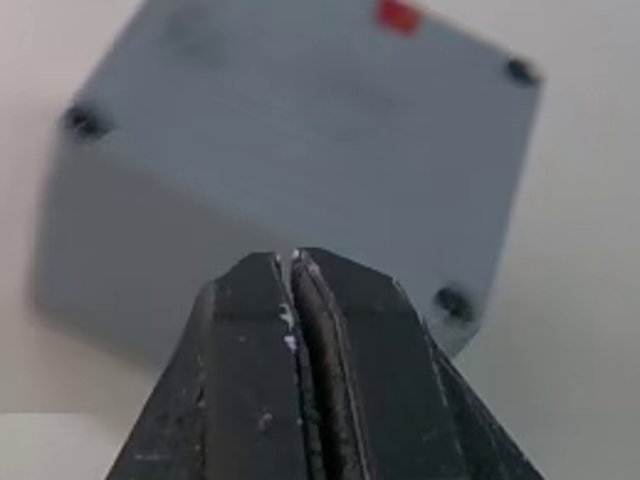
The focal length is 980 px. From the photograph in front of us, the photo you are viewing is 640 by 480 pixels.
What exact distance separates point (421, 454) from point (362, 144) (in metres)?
0.106

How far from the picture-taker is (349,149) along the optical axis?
16.6cm

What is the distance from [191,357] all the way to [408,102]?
111 millimetres

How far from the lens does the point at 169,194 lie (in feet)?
0.496

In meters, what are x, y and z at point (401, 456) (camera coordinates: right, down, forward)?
(0.005, 0.014, 0.065)

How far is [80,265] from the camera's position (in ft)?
0.553

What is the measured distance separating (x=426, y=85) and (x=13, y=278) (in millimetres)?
85

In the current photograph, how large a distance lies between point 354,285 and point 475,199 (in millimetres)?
96

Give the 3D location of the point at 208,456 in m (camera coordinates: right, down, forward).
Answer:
(-0.007, 0.014, 0.064)

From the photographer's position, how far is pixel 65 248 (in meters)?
0.166

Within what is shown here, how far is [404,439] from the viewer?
67mm

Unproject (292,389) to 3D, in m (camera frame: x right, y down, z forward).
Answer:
(-0.002, 0.011, 0.070)

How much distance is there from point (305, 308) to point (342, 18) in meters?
0.116

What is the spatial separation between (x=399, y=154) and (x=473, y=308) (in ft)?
0.097

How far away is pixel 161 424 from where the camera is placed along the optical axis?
0.225 ft

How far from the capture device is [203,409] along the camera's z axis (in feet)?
0.224

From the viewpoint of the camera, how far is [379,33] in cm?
18.5

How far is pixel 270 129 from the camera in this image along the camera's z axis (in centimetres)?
16.2
